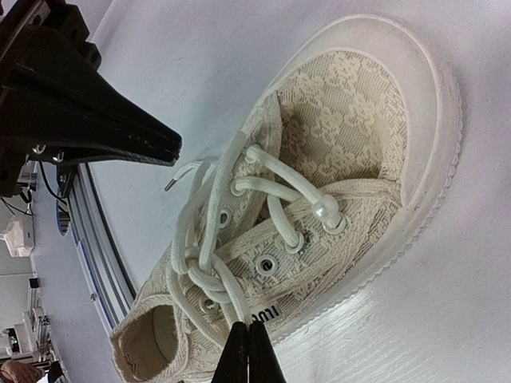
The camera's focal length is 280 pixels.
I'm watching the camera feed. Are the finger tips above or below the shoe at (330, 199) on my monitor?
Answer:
Below
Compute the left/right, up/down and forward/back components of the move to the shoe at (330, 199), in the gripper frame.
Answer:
1.0 inches right; 1.7 inches up; 0.8 inches forward
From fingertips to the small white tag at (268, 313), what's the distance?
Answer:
0.5 inches
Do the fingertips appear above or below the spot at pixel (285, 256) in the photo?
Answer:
Below
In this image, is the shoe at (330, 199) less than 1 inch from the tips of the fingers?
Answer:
No
